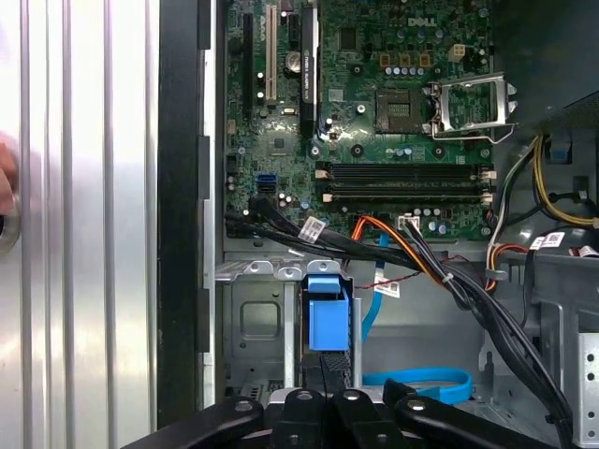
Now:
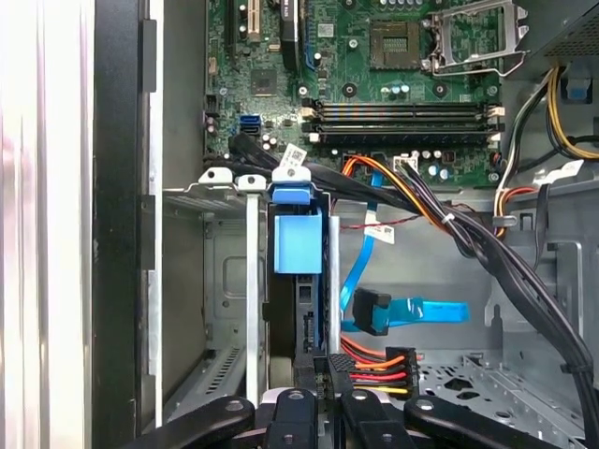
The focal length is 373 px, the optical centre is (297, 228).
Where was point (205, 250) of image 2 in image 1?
[223, 295]
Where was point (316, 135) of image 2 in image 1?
[329, 195]
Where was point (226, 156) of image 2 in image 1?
[246, 213]
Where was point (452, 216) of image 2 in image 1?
[451, 275]
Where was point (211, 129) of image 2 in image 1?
[231, 187]
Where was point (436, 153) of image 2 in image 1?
[436, 211]
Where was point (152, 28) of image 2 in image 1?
[206, 143]
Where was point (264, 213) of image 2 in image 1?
[298, 295]
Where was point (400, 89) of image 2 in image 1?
[403, 151]
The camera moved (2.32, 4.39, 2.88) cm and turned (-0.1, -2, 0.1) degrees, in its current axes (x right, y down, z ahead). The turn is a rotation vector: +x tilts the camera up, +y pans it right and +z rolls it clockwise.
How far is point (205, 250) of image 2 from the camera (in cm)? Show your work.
Match in image 1: (223, 295)
Lens distortion: small
Corrected for the turn = (223, 295) rotated by (0.1, 2, -0.1) degrees = (237, 294)
Shift in y = 294 - 250 = 44 px
Pixels from centre = 294 - 228 = 66 px
Depth = (focal length * move down - pixels from centre * move ahead) / shift = (373 * 4.39 - 66 * 2.88) / 44 = (1637.47 - 190.08) / 44 = 1447.39 / 44 = 32.9 cm
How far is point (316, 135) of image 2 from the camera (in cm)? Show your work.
Match in image 1: (329, 195)
Lens distortion: small
Corrected for the turn = (329, 195) rotated by (0.1, 2, -0.1) degrees = (342, 194)
Shift in y = 194 - 135 = 59 px
Pixels from centre = 194 - 228 = -34 px
Depth = (focal length * move down - pixels from centre * move ahead) / shift = (373 * 4.39 - (-34) * 2.88) / 59 = (1637.47 - (-97.92)) / 59 = 1735.39 / 59 = 29.4 cm
